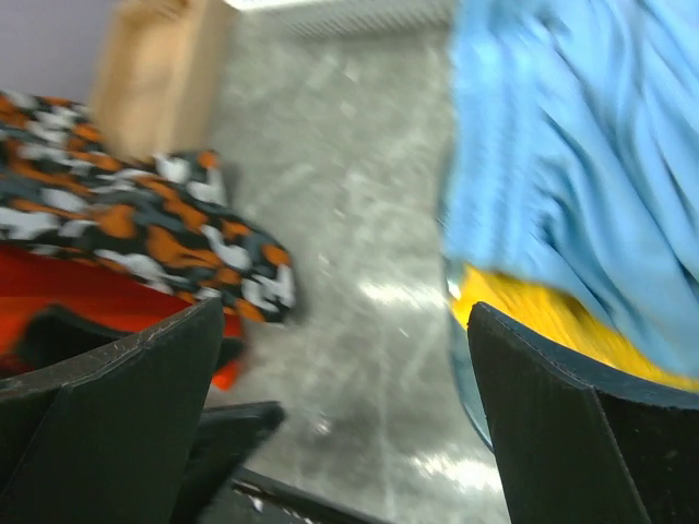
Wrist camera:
Of point (67, 408) and the shorts at pixel (158, 218), is the latter farther from the camera? Return a boolean. -> true
Need depth of point (493, 60) from the camera. -> approx. 23.9cm
Give me the depth of point (400, 85). -> approx. 42.6cm
Which has more distance from the camera: point (218, 332) or point (226, 497)? -> point (226, 497)
Measure point (493, 60) to the shorts at pixel (158, 218), straight line. -> approx. 28.9cm
I want to know how far point (226, 497) is from point (67, 408). -> approx. 40.5cm
Point (400, 85) from point (218, 332), distance? -> approx. 35.3cm
Please give distance of point (286, 485) from point (198, 451). -> approx. 21.7cm
